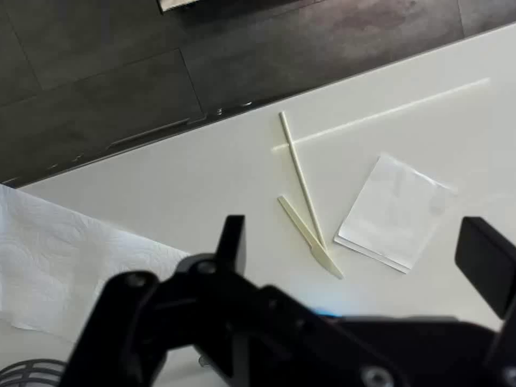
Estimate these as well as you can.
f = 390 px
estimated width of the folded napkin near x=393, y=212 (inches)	4.8
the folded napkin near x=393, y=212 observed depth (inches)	21.1
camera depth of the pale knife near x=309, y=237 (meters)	0.531
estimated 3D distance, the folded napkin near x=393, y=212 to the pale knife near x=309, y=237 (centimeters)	11.9
